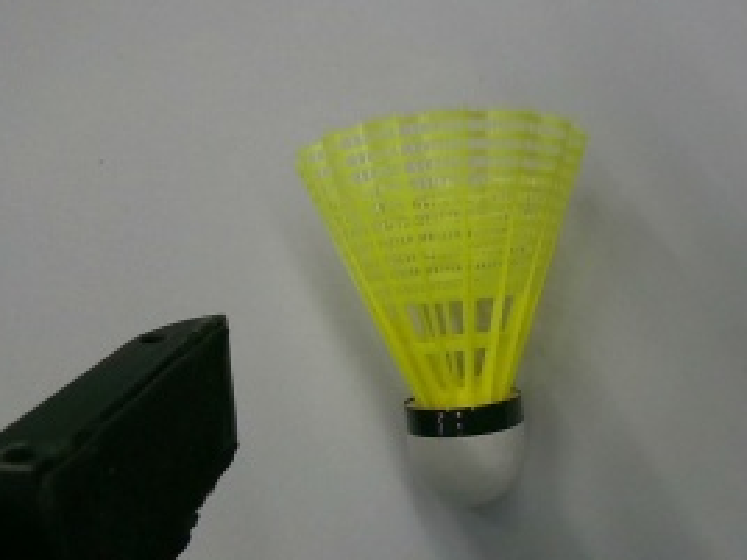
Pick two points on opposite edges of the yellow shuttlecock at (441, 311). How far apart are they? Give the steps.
Physical size ≈ 6.4 cm
Edge pixels: (441, 112), (441, 436)
Size in pixels = 436 - 112 = 324 px
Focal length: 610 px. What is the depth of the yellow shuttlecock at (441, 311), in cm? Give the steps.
Depth = focal length × physical size / size in pixels = 610 × 6.4 / 324 = 12.0 cm
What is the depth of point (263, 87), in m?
0.185
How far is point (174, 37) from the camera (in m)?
0.194
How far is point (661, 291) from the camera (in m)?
0.155
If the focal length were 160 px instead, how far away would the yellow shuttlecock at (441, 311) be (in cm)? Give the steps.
Depth = focal length × physical size / size in pixels = 160 × 6.4 / 324 = 3.2 cm
